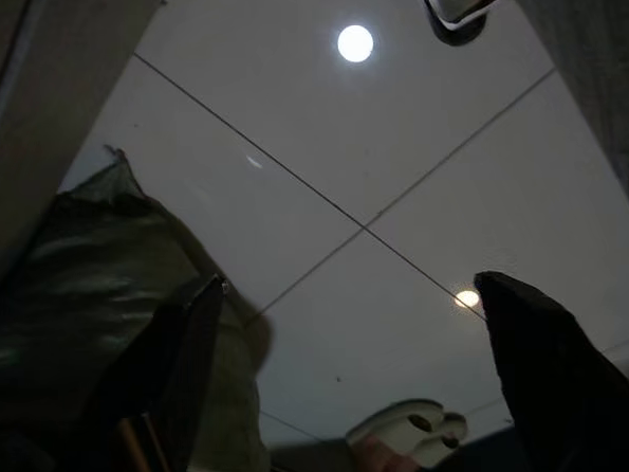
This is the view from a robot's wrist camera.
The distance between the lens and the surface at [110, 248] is 62.5 centimeters.
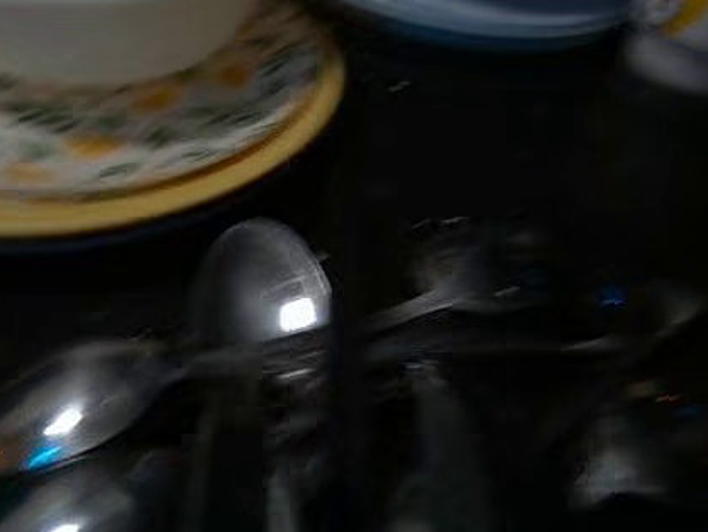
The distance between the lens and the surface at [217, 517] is 7.1 centimeters.
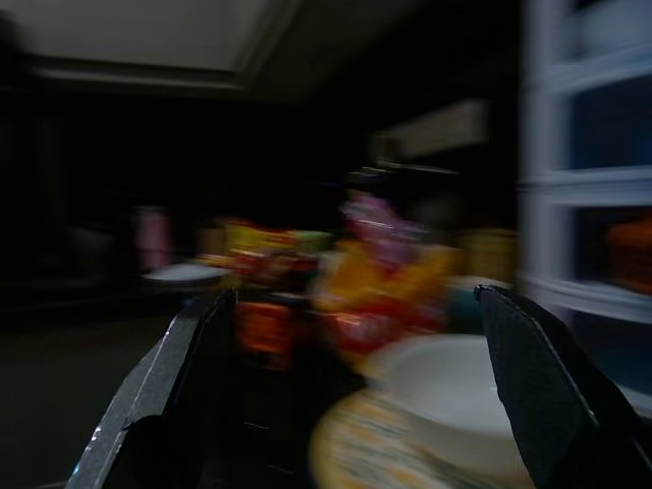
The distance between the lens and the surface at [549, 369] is 7.4 centimeters.
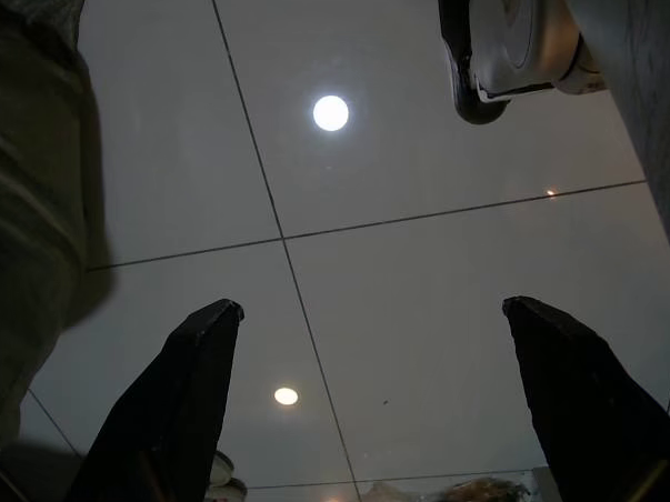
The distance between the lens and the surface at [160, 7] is 54.6 centimeters.
